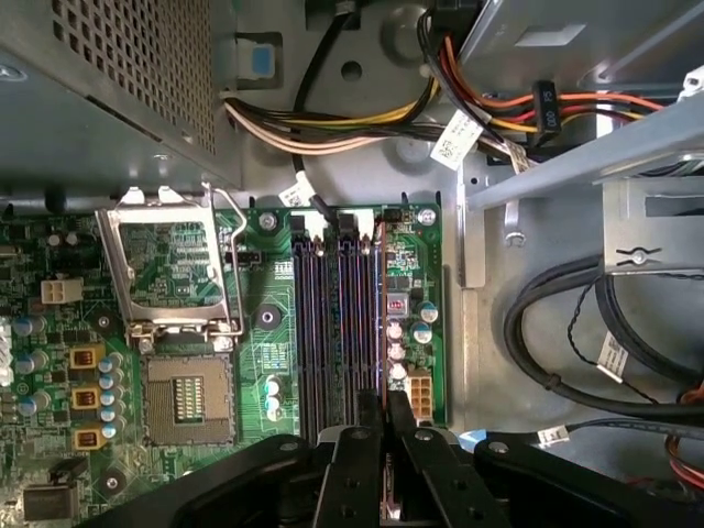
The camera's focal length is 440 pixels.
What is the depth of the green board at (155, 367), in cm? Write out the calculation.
Actual span ≈ 12.8 cm
Endpoints: (14, 373), (296, 363)
Span in pixels = sqrt((296 - 14)^2 + (373 - 363)^2) = 282 px
Depth = focal length * actual span / span in pixels = 440 * 12.8 / 282 = 20.0 cm
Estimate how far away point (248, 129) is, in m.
0.184
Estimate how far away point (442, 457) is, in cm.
10.1
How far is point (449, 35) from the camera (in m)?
0.148
